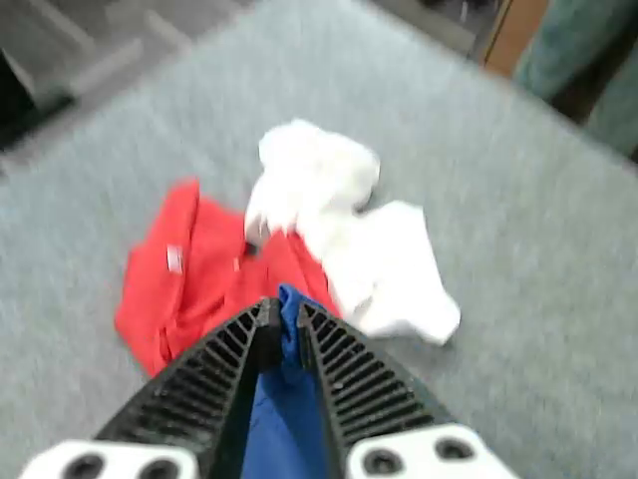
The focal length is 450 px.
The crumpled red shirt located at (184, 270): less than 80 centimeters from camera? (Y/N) Y
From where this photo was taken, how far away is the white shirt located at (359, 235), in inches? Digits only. 16.1
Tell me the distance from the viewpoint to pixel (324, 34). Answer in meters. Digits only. 0.554
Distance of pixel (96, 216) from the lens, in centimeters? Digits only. 43.1
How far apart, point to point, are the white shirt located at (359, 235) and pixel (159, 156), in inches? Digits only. 8.7
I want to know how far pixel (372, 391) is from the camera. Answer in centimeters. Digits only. 9.2
